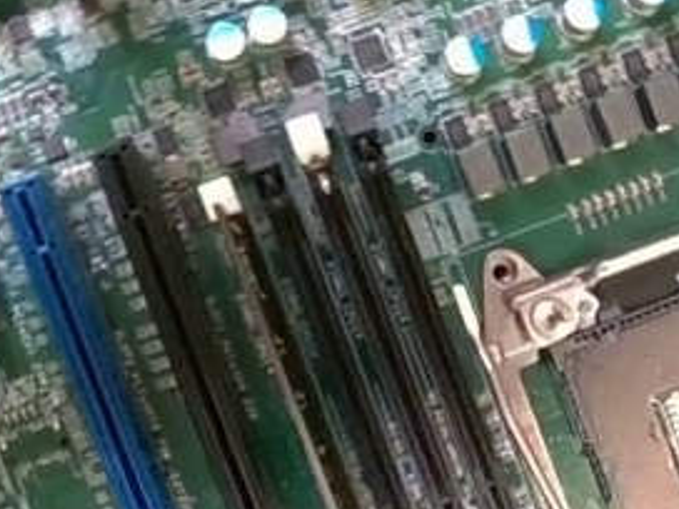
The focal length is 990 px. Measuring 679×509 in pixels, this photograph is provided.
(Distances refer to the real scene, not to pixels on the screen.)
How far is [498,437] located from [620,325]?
0.035m

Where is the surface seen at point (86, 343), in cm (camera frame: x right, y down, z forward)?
(-5.2, 1.8, 20.0)

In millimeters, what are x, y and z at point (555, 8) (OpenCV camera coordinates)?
(46, -53, 213)

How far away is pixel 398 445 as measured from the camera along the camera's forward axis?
20.7cm

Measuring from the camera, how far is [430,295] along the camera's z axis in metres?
0.205

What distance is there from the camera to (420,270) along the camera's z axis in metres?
0.205

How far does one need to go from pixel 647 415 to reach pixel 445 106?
0.079 metres

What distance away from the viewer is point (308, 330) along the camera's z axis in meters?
0.208

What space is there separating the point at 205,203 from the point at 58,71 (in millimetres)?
50

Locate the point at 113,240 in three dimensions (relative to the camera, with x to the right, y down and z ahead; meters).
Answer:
(-0.048, -0.003, 0.211)

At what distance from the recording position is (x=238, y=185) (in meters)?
0.210

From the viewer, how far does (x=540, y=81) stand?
0.697ft

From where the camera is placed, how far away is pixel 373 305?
206 mm

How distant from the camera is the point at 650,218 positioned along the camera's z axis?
212 millimetres

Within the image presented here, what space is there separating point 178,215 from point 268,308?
2.8 centimetres

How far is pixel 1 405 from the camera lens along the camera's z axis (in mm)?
210

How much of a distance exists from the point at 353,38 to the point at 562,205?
0.057m

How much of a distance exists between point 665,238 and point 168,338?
10.5 cm
